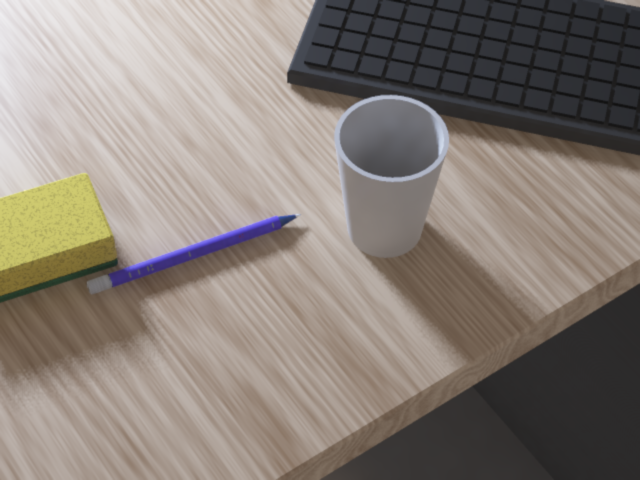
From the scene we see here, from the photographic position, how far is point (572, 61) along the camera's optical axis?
986 mm

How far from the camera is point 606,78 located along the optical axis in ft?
3.20

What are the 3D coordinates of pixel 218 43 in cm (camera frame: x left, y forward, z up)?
(7.2, 101.6, 13.9)

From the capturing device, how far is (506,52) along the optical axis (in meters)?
0.99

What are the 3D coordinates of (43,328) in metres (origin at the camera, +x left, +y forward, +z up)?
(0.167, 0.869, -0.053)

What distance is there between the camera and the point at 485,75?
977mm

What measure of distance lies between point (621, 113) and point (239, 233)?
26.9cm

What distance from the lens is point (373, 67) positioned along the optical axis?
0.98m

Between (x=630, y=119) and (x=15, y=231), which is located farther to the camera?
(x=630, y=119)

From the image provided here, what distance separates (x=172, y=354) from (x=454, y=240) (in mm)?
194

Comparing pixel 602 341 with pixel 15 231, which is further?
pixel 602 341

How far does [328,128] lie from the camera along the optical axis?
969 mm

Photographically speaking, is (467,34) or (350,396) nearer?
(350,396)

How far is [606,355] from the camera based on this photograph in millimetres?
1514

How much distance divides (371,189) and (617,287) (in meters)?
0.18

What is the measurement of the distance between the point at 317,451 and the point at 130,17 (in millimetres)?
375

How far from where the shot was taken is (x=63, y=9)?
1035 mm

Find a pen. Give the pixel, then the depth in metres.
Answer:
(188, 253), 0.894 metres
